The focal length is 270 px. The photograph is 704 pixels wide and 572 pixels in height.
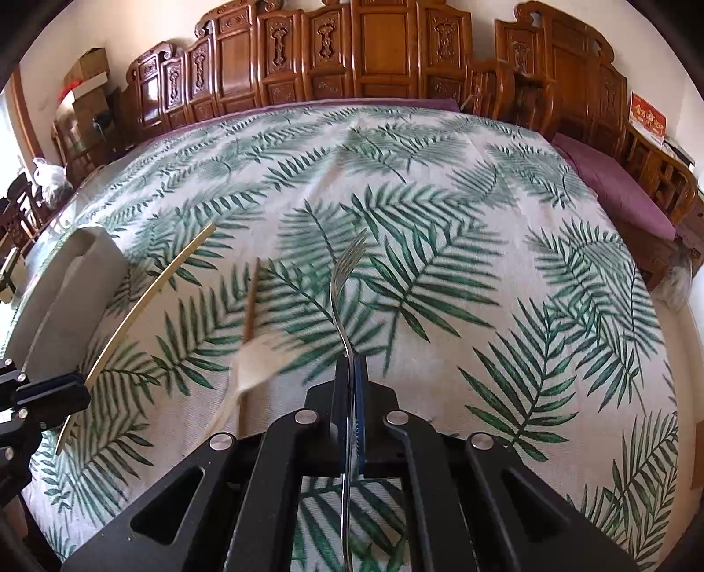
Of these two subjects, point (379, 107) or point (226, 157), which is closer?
point (226, 157)

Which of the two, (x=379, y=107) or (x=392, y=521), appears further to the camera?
(x=379, y=107)

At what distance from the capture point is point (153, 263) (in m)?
0.21

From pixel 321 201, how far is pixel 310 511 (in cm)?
23.0

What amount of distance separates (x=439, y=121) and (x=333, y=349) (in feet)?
1.39

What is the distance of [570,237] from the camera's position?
0.19 metres

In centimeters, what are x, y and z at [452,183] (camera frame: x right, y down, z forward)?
(10.3, -11.4, 24.1)

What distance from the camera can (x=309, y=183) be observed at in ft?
0.83

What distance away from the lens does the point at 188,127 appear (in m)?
1.01

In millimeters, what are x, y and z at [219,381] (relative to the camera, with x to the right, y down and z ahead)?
(-76, 49, 138)

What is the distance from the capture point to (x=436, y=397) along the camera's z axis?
12.6cm

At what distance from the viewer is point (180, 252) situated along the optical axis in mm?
210

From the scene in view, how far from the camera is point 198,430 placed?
120mm

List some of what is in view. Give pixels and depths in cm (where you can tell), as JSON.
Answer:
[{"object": "brown chopstick", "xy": [251, 304], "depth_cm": 16.9}, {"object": "white container", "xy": [75, 291]}, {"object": "leaf-print tablecloth", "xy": [484, 273], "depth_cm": 17.1}, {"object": "pale chopstick", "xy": [149, 295], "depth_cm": 17.8}, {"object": "metal fork", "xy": [339, 279]}, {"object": "white spoon", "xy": [251, 365], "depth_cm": 14.4}]

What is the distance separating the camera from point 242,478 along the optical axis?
62mm

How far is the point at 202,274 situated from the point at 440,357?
0.18 metres

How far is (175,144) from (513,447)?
760mm

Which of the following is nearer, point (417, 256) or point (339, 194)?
point (417, 256)
